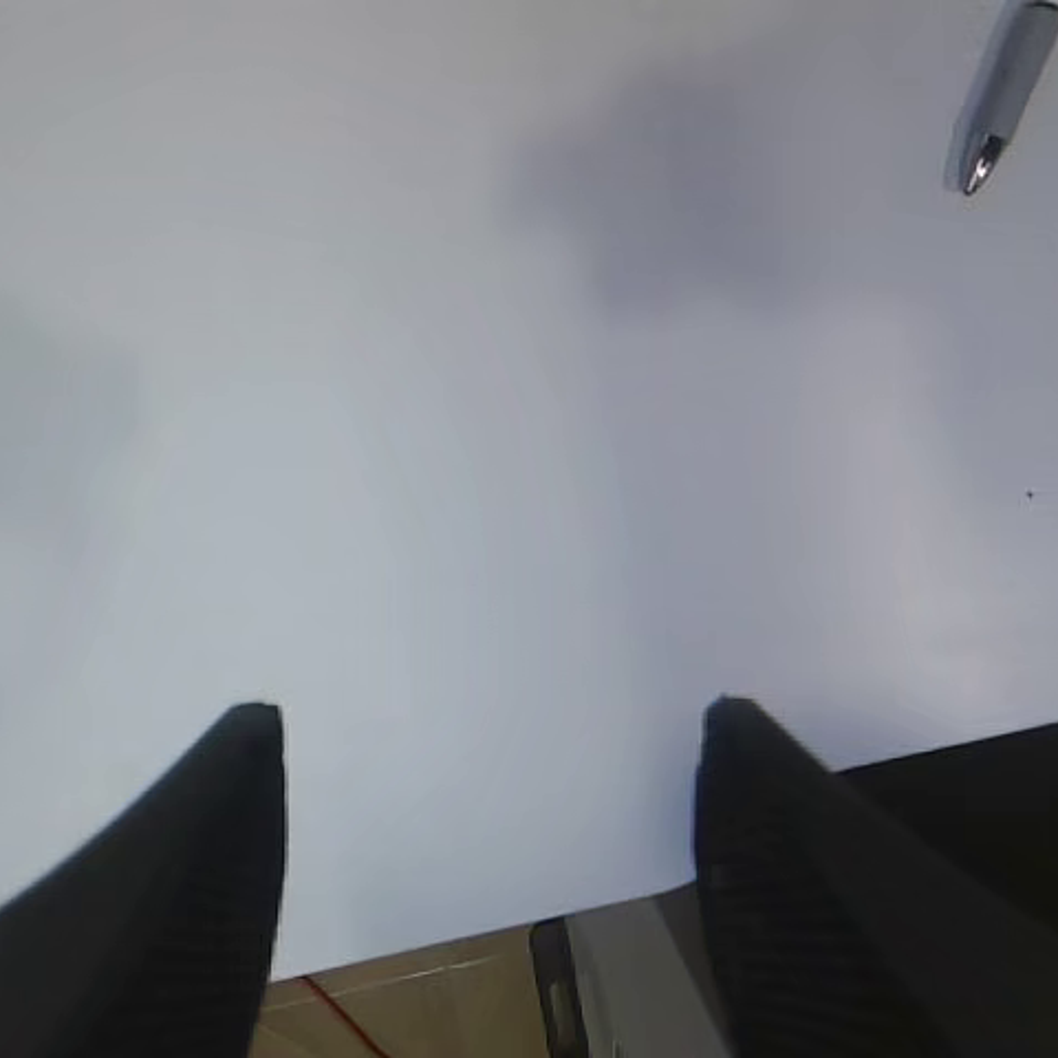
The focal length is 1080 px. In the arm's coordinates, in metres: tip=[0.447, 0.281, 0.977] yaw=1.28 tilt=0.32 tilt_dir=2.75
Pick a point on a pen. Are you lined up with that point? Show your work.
Pen: at (1030, 38)
Going straight down, the gripper lands at: (458, 565)
Offset right in the picture: about 0.161 m
Offset up in the picture: about 0.152 m
Picture right, in the arm's axes = (cos(yaw), sin(yaw)) = (cos(1.28), sin(1.28)) = (0.287, 0.958)
Picture up, in the arm's axes = (-sin(yaw), cos(yaw)) = (-0.958, 0.287)
Move = offset right * picture right + offset up * picture up = 0.161 * (0.287, 0.958) + 0.152 * (-0.958, 0.287) = (-0.099, 0.198) m
Target = tip + move = (0.447, 0.281) + (-0.099, 0.198) = (0.348, 0.479) m
Length of the move = sqrt((-0.099)^2 + 0.198^2) = 0.221 m
Lined up (within 0.02 m)? 0.221 >= 0.02, so no
